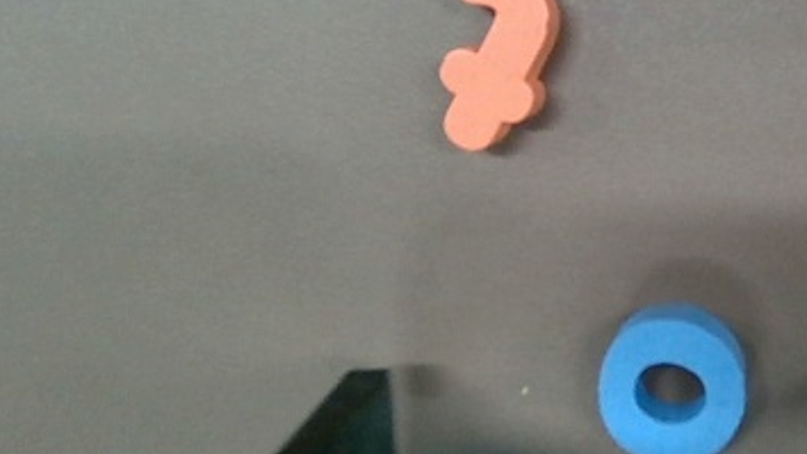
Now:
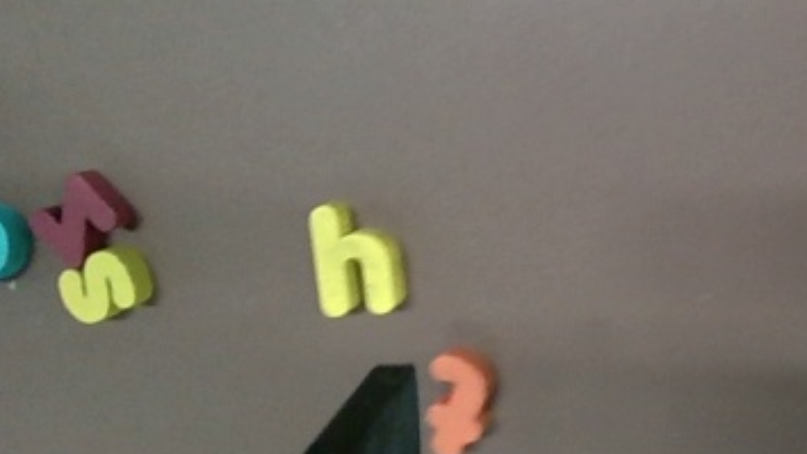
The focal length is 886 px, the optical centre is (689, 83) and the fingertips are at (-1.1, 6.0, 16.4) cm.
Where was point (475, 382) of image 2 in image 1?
[528, 13]
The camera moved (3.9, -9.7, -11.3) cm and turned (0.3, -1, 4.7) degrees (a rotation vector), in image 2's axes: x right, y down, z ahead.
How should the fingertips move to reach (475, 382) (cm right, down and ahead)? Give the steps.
Same point in image 1: (528, 13)
Lens distortion: small
Without the rotation = (528, 13) rotated by (-0.3, 1, -4.7) degrees = (539, 31)
Parallax in y = 31 - 382 = -351 px
Pixels from centre = 31 - 83 = -52 px
Depth = (focal length * move down - pixels from centre * move ahead) / parallax = (886 * (-9.7) - (-52) * (-11.3)) / (-351) = (-8594.2 - 587.6) / (-351) = -9181.8 / (-351) = 26.2 cm
Right of the camera = (x - centre x) * depth / focal length = (475 - 689) * 26.2 / 886 = -6.3 cm
Down from the camera = (y - centre y) * depth / focal length = (382 - 83) * 26.2 / 886 = 8.8 cm
Offset = (right, down, depth) - fingertips = (-6.3, 8.8, 26.2) - (-1.1, 6.0, 16.4) = (-5.2, 2.8, 9.8) cm
Between the fingers? no
